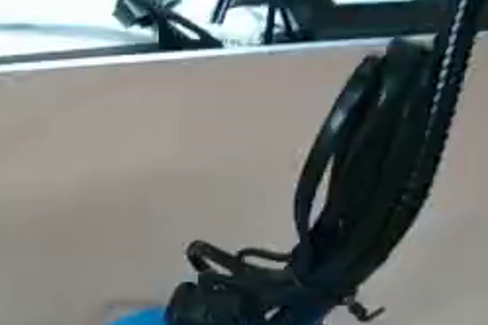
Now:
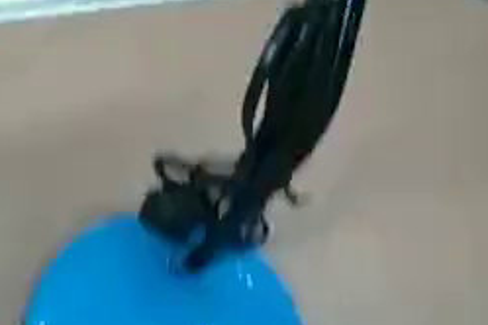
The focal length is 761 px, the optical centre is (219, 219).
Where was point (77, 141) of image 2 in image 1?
[103, 216]
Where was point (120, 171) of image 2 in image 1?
[152, 253]
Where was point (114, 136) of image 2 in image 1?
[148, 210]
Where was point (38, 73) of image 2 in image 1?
[64, 134]
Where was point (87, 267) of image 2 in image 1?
out of view
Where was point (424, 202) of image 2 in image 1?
out of view
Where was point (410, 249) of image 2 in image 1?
out of view
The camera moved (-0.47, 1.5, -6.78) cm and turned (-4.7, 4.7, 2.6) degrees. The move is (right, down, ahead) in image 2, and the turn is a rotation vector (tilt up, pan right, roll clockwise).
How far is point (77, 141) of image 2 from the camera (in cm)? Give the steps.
In image 1: (103, 216)
Lens distortion: small
Without the rotation = (103, 216) rotated by (4.7, -4.7, -2.6) degrees = (36, 160)
Disparity in x = 36 - 77 = -41 px
Pixels from centre = 36 - 219 = -183 px
Depth = (focal length * move right - pixels from centre * move ahead) / disparity = (761 * (-0.47) - (-183) * (-6.78)) / (-41) = (-357.67 - 1240.74) / (-41) = -1598.41 / (-41) = 39.0 cm
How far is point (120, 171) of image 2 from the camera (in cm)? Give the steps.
In image 1: (152, 253)
Lens distortion: small
Without the rotation = (152, 253) rotated by (4.7, -4.7, -2.6) degrees = (89, 195)
Disparity in x = 89 - 120 = -31 px
Pixels from centre = 89 - 219 = -130 px
Depth = (focal length * move right - pixels from centre * move ahead) / disparity = (761 * (-0.47) - (-130) * (-6.78)) / (-31) = (-357.67 - 881.4) / (-31) = -1239.07 / (-31) = 40.0 cm
